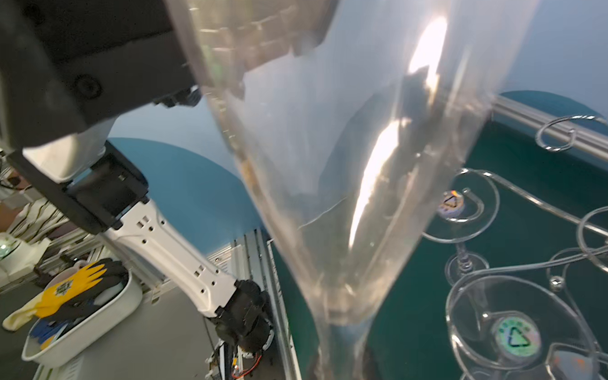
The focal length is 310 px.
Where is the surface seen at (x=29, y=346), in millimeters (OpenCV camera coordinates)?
(-622, 337, 766)

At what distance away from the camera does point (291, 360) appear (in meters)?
0.558

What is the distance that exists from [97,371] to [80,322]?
111mm

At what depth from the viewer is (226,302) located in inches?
19.90

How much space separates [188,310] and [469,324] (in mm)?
716

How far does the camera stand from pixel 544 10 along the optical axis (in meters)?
0.570

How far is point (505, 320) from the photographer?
0.538 feet

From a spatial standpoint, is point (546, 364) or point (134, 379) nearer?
point (546, 364)

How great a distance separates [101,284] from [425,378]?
0.760 meters

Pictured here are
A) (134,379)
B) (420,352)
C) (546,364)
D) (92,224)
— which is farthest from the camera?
(134,379)

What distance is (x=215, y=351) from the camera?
0.634 metres

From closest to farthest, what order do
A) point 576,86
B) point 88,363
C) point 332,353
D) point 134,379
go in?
1. point 332,353
2. point 576,86
3. point 134,379
4. point 88,363

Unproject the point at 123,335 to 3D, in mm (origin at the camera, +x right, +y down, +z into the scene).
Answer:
(-425, 327, 776)

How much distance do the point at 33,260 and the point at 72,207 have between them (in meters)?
1.011

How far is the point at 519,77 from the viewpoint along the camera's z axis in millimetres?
698

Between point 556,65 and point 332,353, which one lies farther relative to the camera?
point 556,65

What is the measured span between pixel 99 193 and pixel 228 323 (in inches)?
10.11

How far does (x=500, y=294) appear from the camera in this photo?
173 mm

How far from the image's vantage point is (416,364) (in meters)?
0.466

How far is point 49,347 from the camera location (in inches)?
29.02

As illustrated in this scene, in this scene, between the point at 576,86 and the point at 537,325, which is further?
the point at 576,86

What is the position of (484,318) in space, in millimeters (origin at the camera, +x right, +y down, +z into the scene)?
(107, 70, 168)

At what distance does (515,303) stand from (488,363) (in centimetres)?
3.8
